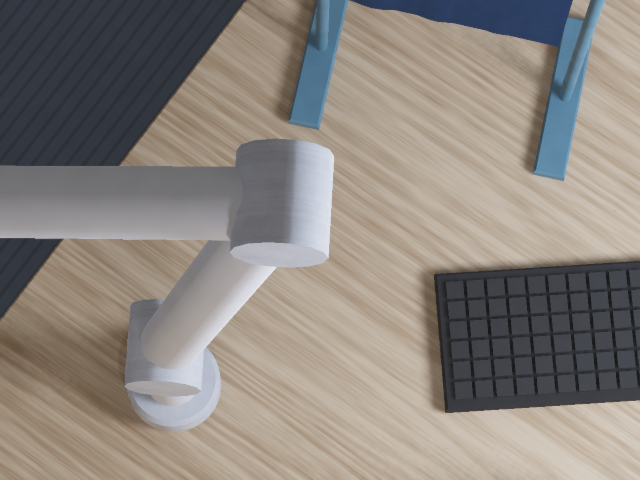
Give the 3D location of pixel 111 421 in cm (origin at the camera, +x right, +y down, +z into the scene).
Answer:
(-19.2, 16.7, 226.7)

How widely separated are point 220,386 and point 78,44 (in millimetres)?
859

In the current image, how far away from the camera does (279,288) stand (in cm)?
230.1

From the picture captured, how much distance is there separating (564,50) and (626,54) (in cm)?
6.2

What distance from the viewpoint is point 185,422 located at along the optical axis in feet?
7.331

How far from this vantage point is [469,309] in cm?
228.0

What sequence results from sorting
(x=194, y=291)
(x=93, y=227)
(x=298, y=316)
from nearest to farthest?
(x=93, y=227) → (x=194, y=291) → (x=298, y=316)

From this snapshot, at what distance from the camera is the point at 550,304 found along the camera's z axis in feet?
7.488

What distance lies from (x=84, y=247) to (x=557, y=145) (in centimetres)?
45.6

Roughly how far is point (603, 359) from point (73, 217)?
753 mm

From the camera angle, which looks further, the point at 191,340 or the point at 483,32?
the point at 483,32

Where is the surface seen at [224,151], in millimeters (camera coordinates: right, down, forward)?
(-90, -84, 2334)

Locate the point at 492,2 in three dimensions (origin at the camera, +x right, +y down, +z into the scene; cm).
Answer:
(14.8, -20.4, 211.3)

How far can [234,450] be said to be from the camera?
226.1 centimetres

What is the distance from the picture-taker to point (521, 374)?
89.18 inches

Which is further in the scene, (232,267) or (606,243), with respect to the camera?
(606,243)

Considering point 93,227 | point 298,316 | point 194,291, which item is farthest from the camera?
point 298,316

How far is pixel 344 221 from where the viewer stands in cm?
231.8

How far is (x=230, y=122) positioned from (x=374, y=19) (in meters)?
0.173

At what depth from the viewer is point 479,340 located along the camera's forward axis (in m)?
2.273

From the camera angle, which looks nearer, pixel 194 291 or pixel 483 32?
pixel 194 291

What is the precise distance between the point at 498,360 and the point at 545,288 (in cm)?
8.2

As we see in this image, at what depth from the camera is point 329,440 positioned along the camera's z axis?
2265 mm
